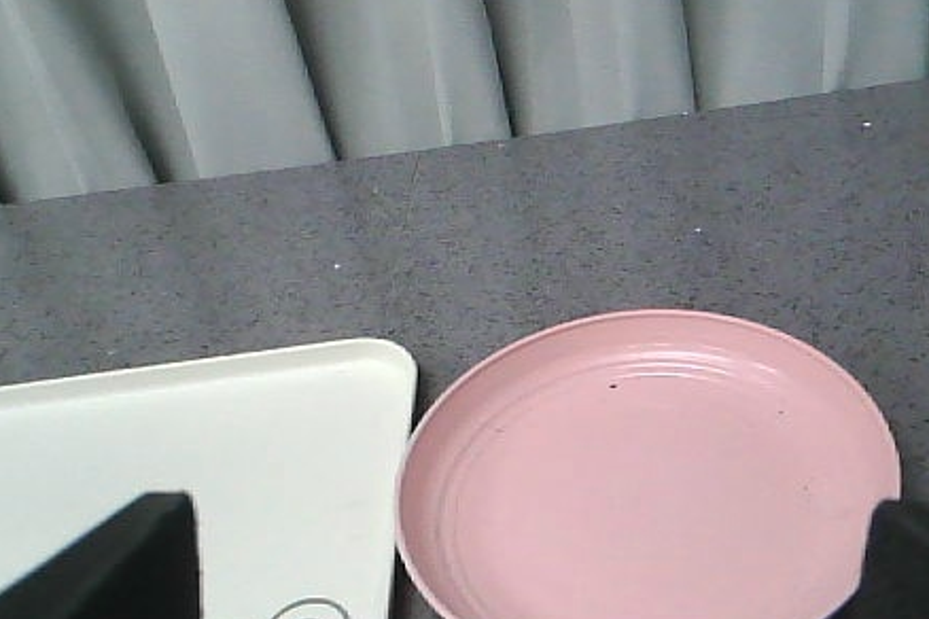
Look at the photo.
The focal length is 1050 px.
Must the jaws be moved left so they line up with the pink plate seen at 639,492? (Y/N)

N

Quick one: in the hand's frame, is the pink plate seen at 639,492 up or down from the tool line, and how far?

down by 15.7 cm

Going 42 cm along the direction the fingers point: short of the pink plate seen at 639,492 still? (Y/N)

N

